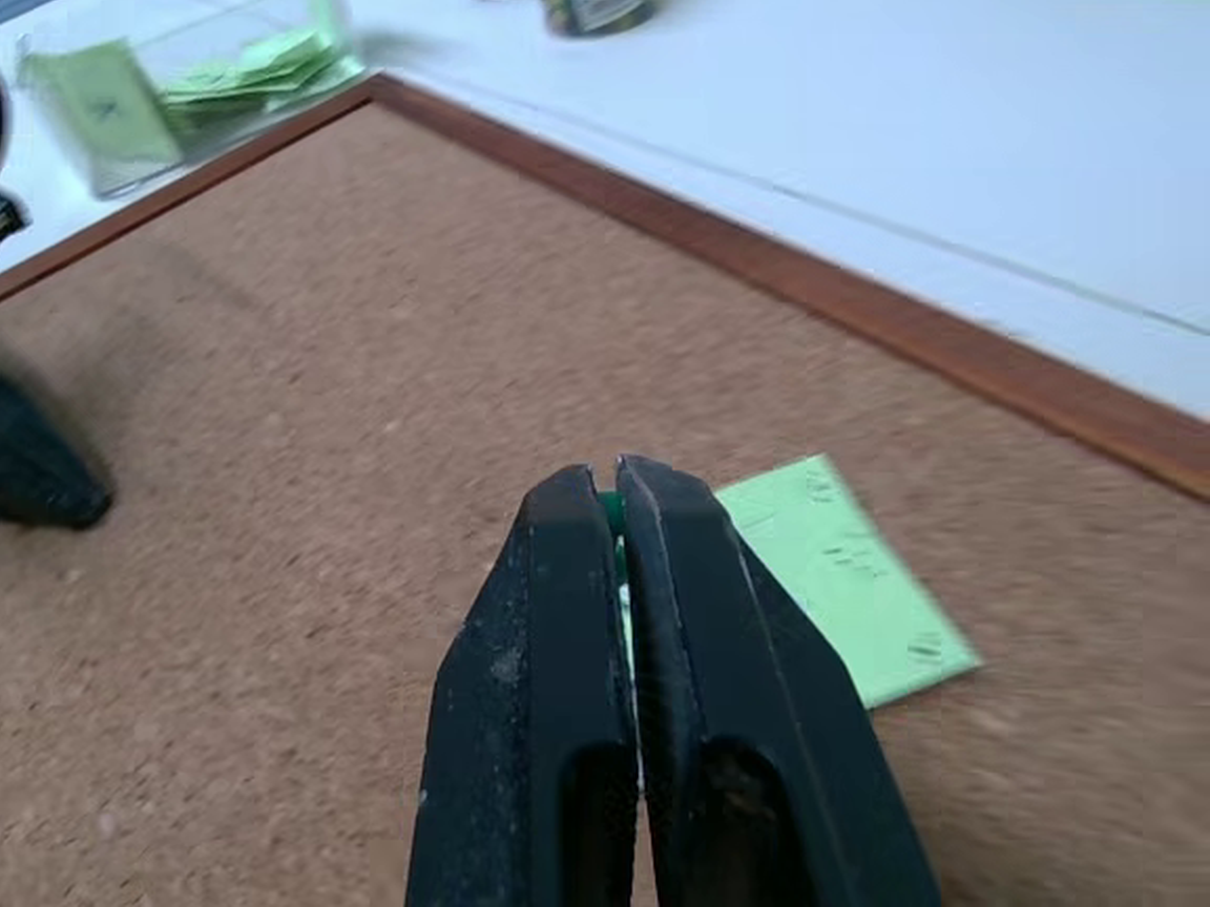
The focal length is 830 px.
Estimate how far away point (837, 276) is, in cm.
21.2
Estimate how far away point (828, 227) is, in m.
0.250
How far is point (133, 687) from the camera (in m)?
0.173
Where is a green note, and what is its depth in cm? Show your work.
Location: (797, 513)
Opposite edges: (770, 473), (924, 684)
Size in the image = √((924 - 770)² + (684 - 473)²) = 261 px
True size ≈ 5.1 cm
Distance = focal length × true size / size in the image = 830 × 5.1 / 261 = 16.2 cm
